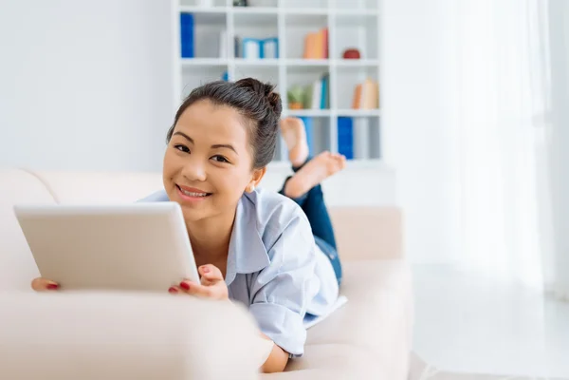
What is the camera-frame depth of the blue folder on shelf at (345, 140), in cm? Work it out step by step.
Opposite edges: (345, 116), (346, 158)
Real size across the line of sight ≈ 27.2 cm
Size in pixels = √((346 - 345)² + (158 - 116)²) = 42 px
Focal length ≈ 590 px
Depth = focal length × real size / size in pixels = 590 × 27.2 / 42 = 382.1 cm
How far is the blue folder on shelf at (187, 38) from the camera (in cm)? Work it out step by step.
Opposite edges: (187, 12), (187, 57)
Real size across the line of sight ≈ 28.4 cm
Size in pixels = 57 - 12 = 45 px
Depth = focal length × real size / size in pixels = 590 × 28.4 / 45 = 372.4 cm
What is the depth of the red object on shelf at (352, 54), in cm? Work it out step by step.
Opposite edges: (342, 53), (360, 54)
Real size across the line of sight ≈ 12.2 cm
Size in pixels = √((360 - 342)² + (54 - 53)²) = 18 px
Depth = focal length × real size / size in pixels = 590 × 12.2 / 18 = 399.9 cm
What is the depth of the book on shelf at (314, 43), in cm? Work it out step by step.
Opposite edges: (323, 28), (323, 58)
Real size across the line of sight ≈ 20.1 cm
Size in pixels = 58 - 28 = 30 px
Depth = focal length × real size / size in pixels = 590 × 20.1 / 30 = 395.3 cm
